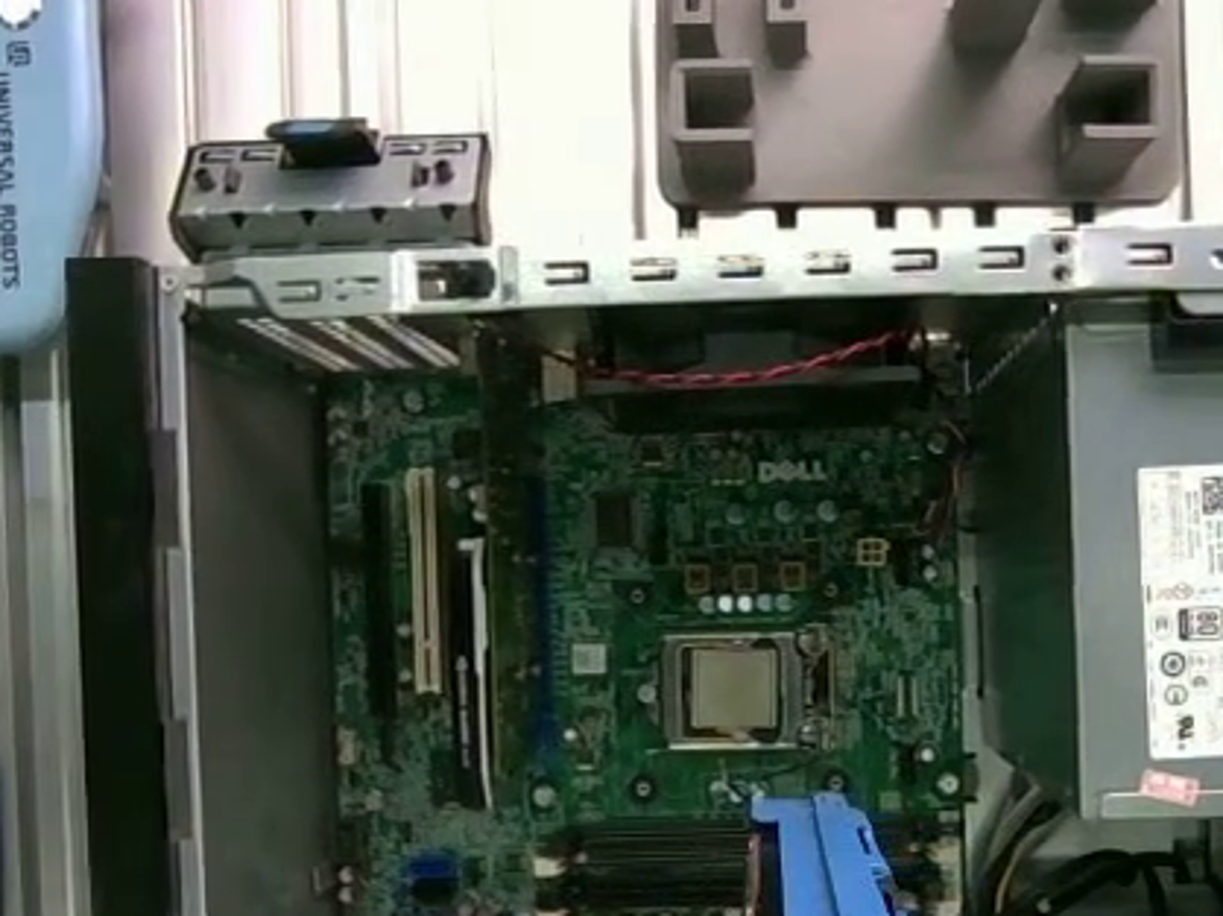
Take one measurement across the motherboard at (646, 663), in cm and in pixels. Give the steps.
Actual size ≈ 24.1 cm
Opposite edges: (337, 674), (960, 652)
Apparent size = √((960 - 337)² + (674 - 652)²) = 623 px
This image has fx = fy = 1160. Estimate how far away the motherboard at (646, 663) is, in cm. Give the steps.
Distance = focal length · actual size / apparent size = 1160 · 24.1 / 623 = 44.9 cm
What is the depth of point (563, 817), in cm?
44.7
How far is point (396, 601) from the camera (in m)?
0.442
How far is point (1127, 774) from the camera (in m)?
0.307
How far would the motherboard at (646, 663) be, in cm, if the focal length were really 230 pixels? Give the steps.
Distance = focal length · actual size / apparent size = 230 · 24.1 / 623 = 8.9 cm
